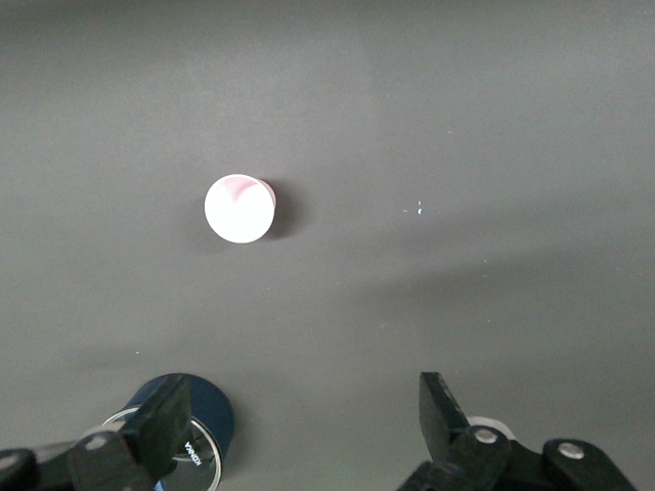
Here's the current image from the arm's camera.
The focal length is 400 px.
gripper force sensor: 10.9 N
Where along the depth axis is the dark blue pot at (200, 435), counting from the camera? 0.503 meters.
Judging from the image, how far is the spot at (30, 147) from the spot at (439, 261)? Close to 0.555 meters.
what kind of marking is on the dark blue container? white printed lettering
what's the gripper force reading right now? 10.9 N
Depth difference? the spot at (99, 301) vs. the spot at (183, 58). My estimate is 0.077 meters.
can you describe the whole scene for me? a plain grey surface is seen from above, with a small round white and pale pink object sitting on it. a dark blue can-like container is at the bottom left, partly hidden by one of the black gripper fingers. the other finger is at the bottom right, with a bit of something white peeking out behind it.
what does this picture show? a robot's black gripper over a grey surface with a small pale round object and a dark blue container on it.
